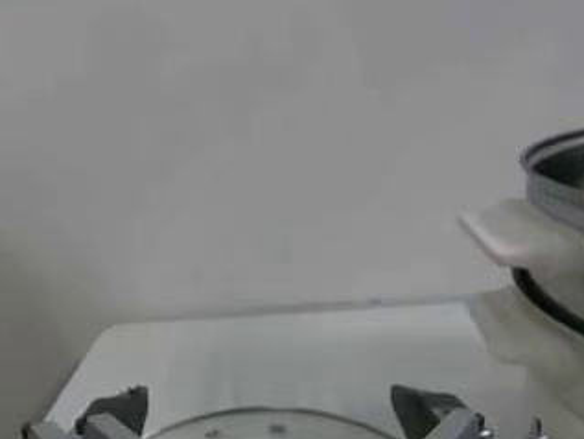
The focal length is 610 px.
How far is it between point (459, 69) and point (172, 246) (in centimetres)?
36.7

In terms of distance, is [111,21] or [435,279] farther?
[435,279]

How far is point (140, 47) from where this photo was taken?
64.4 centimetres

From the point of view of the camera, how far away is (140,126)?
2.186ft

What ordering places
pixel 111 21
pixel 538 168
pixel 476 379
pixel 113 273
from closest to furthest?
pixel 538 168
pixel 476 379
pixel 111 21
pixel 113 273

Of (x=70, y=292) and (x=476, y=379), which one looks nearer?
(x=476, y=379)

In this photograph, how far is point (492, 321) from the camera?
372 millimetres

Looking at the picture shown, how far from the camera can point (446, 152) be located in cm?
67.3

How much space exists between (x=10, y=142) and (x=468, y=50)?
50.8 cm

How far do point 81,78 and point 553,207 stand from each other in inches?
20.08

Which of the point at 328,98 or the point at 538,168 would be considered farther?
the point at 328,98

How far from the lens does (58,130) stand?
66.7cm

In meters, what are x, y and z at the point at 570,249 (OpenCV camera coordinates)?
(0.136, 0.016, 0.310)

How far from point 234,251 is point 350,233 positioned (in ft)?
0.443

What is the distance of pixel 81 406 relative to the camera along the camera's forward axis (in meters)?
0.547

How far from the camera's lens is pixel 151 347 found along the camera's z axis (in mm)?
649

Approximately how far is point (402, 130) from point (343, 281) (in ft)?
0.599

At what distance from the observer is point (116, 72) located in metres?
0.651

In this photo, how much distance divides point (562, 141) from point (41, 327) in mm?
609

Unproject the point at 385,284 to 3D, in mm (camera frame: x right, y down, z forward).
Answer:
(107, 77, 713)

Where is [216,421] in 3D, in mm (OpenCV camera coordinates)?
(-65, 171, 502)

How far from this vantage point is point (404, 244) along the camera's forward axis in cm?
70.0

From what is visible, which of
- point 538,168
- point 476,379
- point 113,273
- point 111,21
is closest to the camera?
point 538,168
